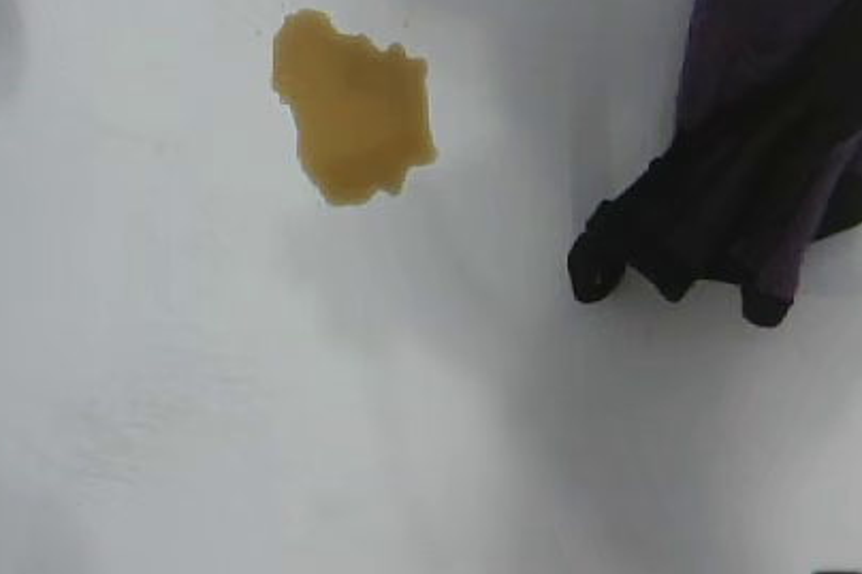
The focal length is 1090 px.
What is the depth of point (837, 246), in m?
0.27
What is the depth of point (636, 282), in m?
0.30
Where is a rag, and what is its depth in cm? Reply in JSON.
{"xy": [803, 86], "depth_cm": 24.3}
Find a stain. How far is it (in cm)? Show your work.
Position in the image: (355, 103)
Opposite edges: (346, 33), (363, 203)
Apparent size = √((363 - 346)² + (203 - 33)²) = 171 px
True size ≈ 5.4 cm
Distance from the camera = focal length × true size / apparent size = 1090 × 5.4 / 171 = 34.4 cm
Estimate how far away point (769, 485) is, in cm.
28.8
